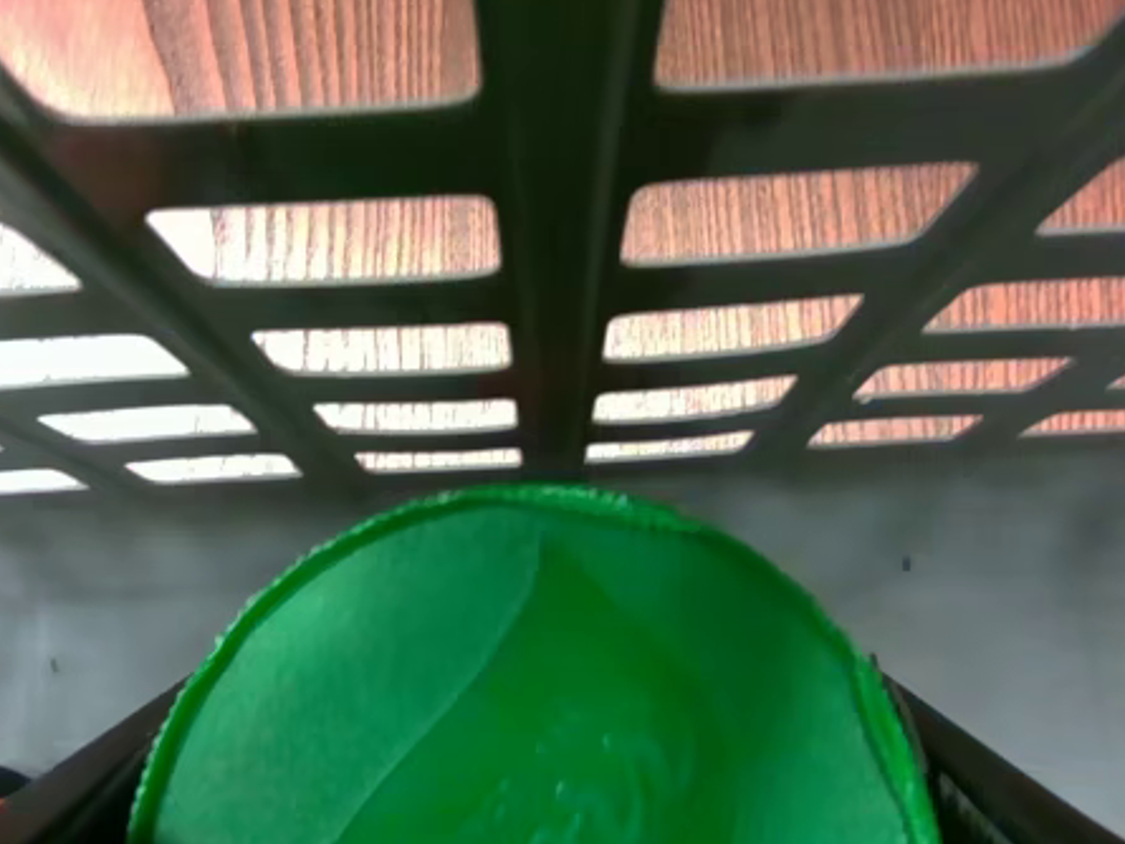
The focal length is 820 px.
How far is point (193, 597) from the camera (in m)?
0.15
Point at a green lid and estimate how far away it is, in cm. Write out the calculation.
Position in the image: (534, 688)
Edges: (193, 679), (878, 679)
Size in the image = 878 - 193 = 685 px
True size ≈ 5.5 cm
Depth = focal length * true size / size in the image = 820 * 5.5 / 685 = 6.6 cm
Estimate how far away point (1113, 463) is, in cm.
15.0
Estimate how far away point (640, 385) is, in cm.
10.2
